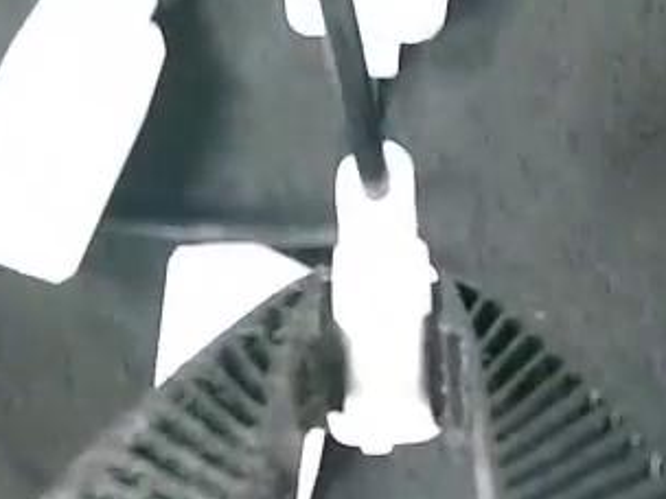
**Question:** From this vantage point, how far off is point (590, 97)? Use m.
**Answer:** Estimated at 0.180 metres.

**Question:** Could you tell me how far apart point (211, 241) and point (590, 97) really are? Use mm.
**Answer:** The distance is about 81 millimetres.

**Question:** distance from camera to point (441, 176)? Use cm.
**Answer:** About 19.0 centimetres.

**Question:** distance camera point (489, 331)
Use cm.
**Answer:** Approximately 11.9 centimetres.

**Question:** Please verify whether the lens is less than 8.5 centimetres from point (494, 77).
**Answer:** no

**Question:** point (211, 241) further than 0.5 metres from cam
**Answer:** no

